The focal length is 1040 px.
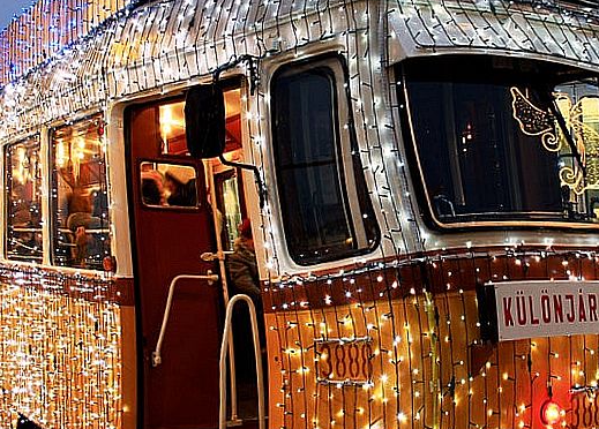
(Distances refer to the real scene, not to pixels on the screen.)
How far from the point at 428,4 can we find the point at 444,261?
114cm

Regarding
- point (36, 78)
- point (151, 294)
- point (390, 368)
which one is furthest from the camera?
point (36, 78)

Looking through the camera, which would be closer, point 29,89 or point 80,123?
point 80,123

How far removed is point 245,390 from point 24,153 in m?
2.66

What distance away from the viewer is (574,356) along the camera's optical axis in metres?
4.57

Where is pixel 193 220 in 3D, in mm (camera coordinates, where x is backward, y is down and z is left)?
(-6720, 42, 682)

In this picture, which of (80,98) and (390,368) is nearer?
(390,368)

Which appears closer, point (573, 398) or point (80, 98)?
point (573, 398)

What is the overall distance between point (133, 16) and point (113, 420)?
96.5 inches

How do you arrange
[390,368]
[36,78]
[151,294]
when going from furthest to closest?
[36,78] → [151,294] → [390,368]

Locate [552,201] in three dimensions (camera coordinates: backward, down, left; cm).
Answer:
(-475, -6, -117)

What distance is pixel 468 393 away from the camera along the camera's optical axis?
427 cm

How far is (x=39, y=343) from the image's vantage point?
7612mm

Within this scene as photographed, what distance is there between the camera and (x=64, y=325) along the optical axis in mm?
7092

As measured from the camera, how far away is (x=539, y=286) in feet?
14.7

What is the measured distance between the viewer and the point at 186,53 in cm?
559

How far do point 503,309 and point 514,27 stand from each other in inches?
51.7

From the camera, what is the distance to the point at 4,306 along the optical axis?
865 centimetres

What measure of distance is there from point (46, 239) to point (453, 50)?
4.03m

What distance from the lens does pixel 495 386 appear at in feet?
14.3

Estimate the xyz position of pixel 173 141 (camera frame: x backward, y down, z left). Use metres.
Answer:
(-6.64, -0.46, 0.80)

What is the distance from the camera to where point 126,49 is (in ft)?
20.7

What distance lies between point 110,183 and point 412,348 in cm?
275
